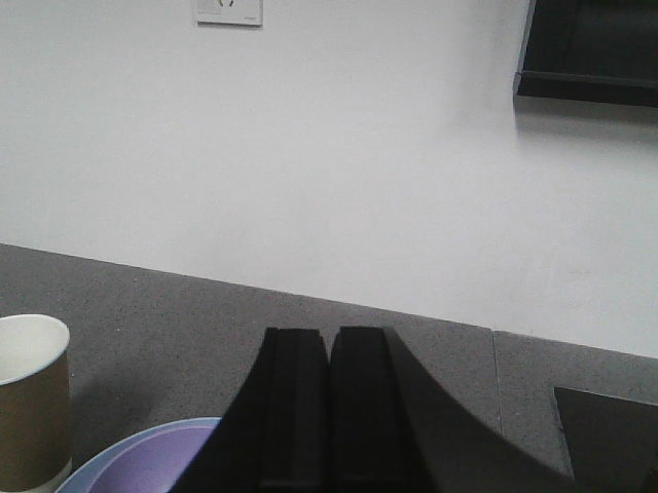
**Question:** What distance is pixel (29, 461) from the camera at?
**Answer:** ~39.4 centimeters

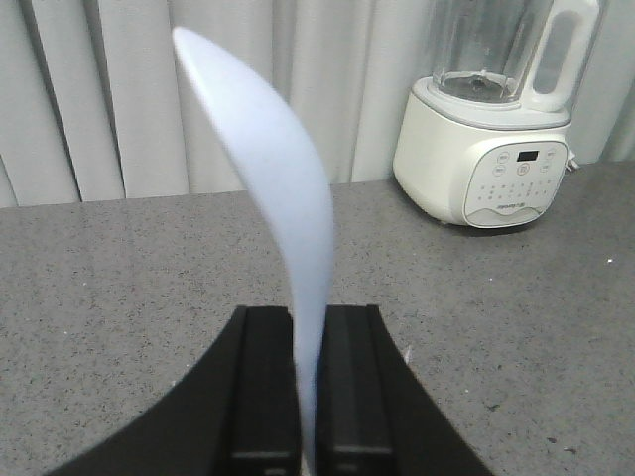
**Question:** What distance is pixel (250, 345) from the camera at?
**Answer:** ~10.0 centimeters

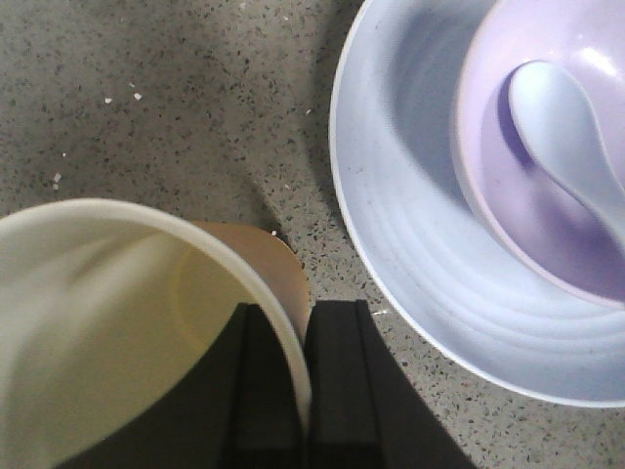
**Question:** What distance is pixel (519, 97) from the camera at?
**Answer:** ~22.4 centimeters

